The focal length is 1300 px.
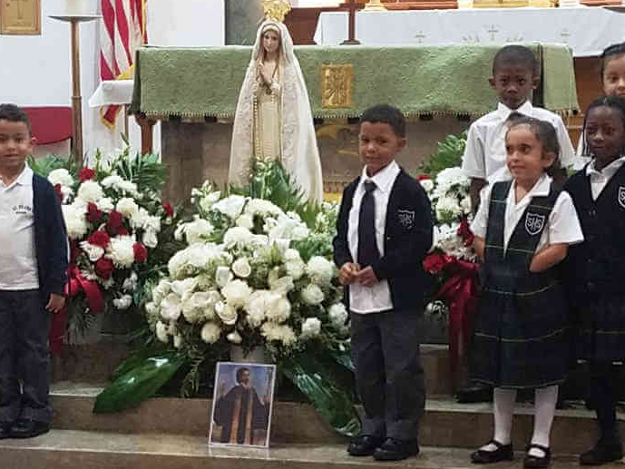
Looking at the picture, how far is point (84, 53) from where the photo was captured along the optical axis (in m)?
9.84

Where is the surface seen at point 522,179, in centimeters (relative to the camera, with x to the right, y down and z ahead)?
(68, -18, 424)

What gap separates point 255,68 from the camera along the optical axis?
604 centimetres

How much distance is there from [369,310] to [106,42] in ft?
17.8

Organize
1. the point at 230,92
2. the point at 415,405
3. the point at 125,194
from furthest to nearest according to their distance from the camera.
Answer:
the point at 230,92 → the point at 125,194 → the point at 415,405

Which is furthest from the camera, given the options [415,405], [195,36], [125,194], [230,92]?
[195,36]

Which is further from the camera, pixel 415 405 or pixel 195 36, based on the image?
pixel 195 36

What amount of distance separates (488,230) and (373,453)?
0.86 m

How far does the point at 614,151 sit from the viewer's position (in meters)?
4.22

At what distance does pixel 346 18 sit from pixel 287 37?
2.46 meters

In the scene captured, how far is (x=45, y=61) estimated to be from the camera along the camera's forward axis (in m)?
9.73

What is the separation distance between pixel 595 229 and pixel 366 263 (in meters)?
0.75

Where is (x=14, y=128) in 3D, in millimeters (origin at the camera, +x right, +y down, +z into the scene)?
(-1068, -381, 4613)

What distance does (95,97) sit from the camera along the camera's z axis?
7.03 m

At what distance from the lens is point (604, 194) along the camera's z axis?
13.9 ft

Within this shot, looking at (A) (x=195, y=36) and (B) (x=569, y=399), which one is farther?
(A) (x=195, y=36)

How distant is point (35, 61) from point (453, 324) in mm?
5793

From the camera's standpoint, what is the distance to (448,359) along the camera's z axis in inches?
193

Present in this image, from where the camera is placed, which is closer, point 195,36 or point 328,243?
point 328,243

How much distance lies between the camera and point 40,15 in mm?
9679

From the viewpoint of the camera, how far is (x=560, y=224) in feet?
13.7

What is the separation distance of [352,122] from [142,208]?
1523 mm

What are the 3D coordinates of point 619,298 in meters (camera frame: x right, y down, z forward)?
(0.98, 0.21, 4.20)
